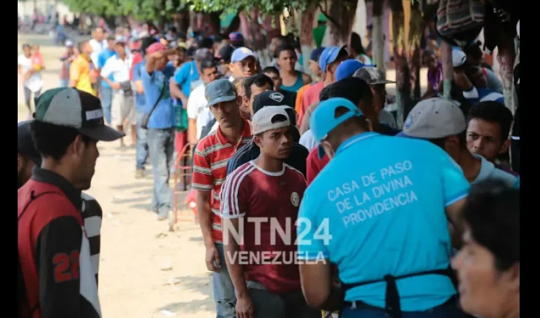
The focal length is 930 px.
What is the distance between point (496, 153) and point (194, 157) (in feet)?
7.01

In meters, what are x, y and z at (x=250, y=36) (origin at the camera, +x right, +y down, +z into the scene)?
(-0.40, -2.51, 18.93)

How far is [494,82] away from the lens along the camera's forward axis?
10.9 m

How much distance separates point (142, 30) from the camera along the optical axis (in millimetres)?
35956

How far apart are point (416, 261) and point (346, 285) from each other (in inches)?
13.4

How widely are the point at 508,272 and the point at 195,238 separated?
8.25 meters

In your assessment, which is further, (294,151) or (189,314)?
(189,314)

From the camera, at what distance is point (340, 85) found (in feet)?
19.0

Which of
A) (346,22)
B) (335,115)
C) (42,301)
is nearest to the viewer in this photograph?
(42,301)

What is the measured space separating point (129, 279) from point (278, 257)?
14.6 feet

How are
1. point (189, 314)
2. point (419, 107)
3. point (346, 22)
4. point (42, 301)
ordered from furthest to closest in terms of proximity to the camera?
point (346, 22) > point (189, 314) > point (419, 107) > point (42, 301)

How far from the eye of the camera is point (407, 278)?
4052 millimetres

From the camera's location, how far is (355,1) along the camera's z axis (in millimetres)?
14204

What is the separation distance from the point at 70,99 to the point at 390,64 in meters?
28.9

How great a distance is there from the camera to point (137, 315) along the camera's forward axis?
8.27 m

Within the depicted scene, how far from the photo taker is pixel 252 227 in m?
5.41

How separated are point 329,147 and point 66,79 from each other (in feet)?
63.5

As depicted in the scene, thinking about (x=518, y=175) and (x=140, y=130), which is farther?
(x=140, y=130)

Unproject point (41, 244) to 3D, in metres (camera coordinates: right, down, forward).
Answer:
(-0.87, 0.32, 3.51)

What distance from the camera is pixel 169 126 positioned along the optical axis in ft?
39.8

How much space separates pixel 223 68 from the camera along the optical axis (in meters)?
12.2

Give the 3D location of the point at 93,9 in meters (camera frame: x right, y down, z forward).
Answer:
(-7.29, -6.19, 38.23)

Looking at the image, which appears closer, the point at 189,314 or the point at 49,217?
the point at 49,217
